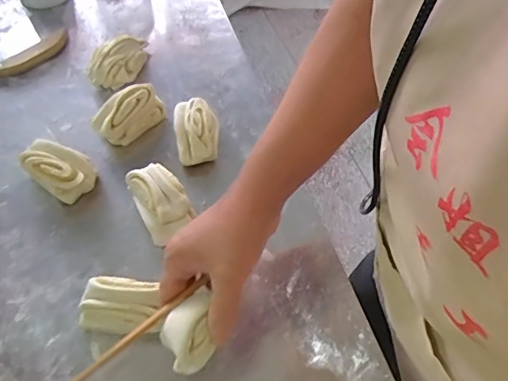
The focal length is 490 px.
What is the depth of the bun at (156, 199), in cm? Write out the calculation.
Opposite edges: (131, 170), (165, 245)
True size ≈ 9.5 cm
Size in the image = √((165 − 131)² + (245 − 170)²) = 82 px
Distance = focal length × true size / size in the image = 490 × 9.5 / 82 = 56.8 cm
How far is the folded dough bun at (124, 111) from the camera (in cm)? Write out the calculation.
Opposite edges: (96, 132), (155, 90)
True size ≈ 9.4 cm
Size in the image = √((155 − 96)² + (132 − 90)²) = 72 px
Distance = focal length × true size / size in the image = 490 × 9.4 / 72 = 64.0 cm
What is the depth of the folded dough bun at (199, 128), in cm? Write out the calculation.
Opposite edges: (196, 97), (196, 165)
True size ≈ 8.8 cm
Size in the image = 165 − 97 = 68 px
Distance = focal length × true size / size in the image = 490 × 8.8 / 68 = 63.4 cm
